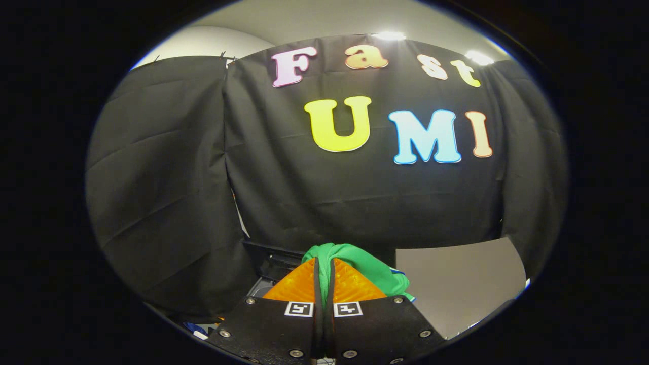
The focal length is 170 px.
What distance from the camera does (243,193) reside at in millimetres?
800

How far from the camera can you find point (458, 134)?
0.602 meters

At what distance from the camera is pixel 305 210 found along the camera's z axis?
2.860 ft

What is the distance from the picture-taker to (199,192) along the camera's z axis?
0.637m

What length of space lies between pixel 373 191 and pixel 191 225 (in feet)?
3.121

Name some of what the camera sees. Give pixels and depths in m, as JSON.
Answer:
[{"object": "square black-and-white marker", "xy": [298, 308], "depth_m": 0.060}]

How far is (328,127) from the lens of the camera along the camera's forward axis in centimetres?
75.7

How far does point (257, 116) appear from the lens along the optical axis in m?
0.729

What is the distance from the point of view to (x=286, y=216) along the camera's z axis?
2.866 feet

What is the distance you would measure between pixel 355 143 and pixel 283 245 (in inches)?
29.76

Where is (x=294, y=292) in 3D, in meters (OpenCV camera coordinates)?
(-0.021, 0.072, 0.081)

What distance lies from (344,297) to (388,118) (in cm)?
82.2

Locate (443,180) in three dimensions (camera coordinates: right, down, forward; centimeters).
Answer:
(58.8, -5.4, 70.8)

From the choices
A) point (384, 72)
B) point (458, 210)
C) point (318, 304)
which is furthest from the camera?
point (458, 210)

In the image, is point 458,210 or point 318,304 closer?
point 318,304

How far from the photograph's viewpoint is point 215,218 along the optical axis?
27.58 inches

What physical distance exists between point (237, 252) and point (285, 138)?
29.96 inches

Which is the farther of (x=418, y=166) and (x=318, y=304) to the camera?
(x=418, y=166)
